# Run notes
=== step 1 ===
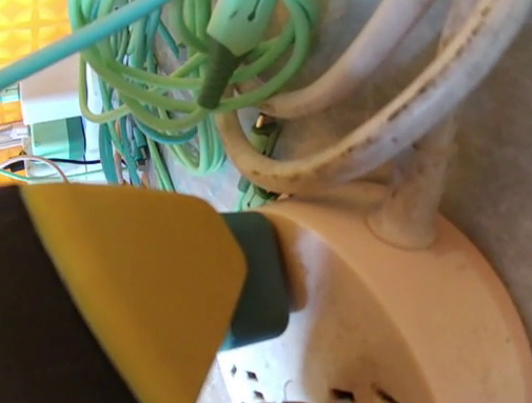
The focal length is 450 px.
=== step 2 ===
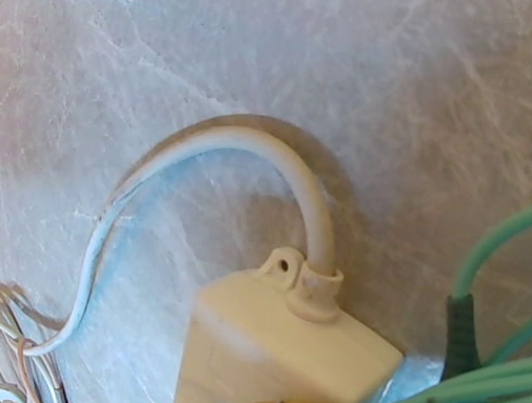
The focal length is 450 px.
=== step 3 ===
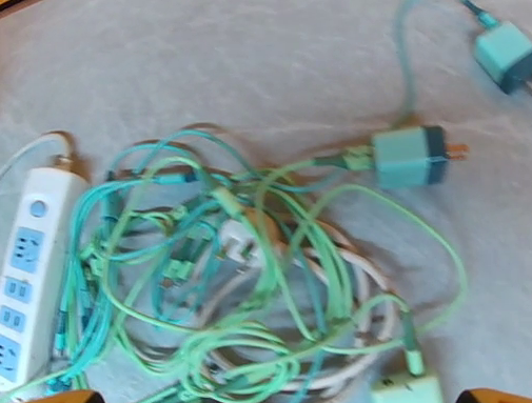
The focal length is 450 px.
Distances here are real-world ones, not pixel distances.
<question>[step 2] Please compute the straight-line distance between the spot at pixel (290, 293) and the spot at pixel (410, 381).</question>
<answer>Looks like 0.048 metres.</answer>
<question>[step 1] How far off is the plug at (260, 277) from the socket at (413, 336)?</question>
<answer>Roughly 0.032 metres in a straight line.</answer>
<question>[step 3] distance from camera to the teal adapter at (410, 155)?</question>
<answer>Estimated at 0.255 metres.</answer>
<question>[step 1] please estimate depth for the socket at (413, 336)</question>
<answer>About 0.060 metres from the camera.</answer>
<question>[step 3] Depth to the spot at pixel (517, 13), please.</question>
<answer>Approximately 0.298 metres.</answer>
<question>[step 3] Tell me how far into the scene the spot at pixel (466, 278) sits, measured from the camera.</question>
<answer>The spot at pixel (466, 278) sits about 0.256 metres away.</answer>
